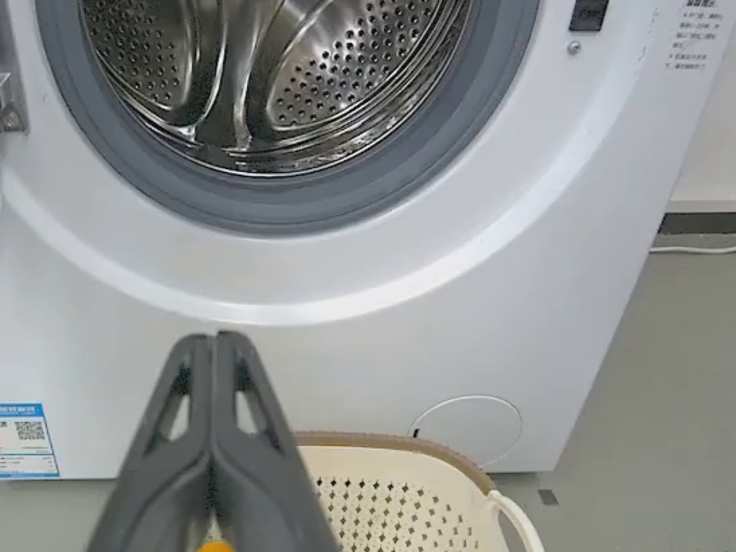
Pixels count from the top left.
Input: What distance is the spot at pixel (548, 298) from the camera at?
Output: 0.596 metres.
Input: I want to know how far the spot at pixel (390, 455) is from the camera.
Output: 0.579 metres.
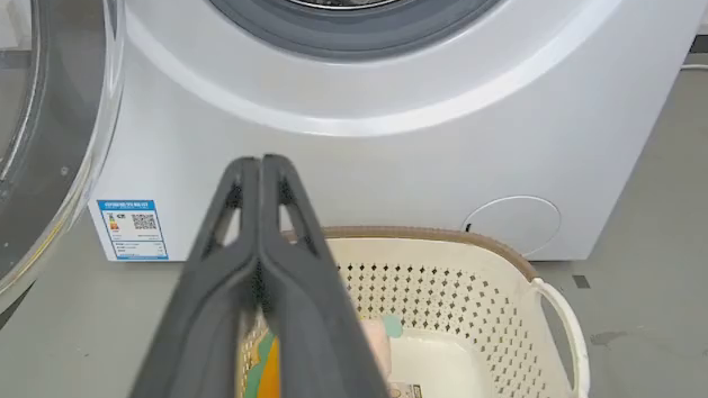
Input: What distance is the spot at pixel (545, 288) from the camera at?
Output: 0.530 metres.
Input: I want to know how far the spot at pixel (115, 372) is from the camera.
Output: 0.612 metres.
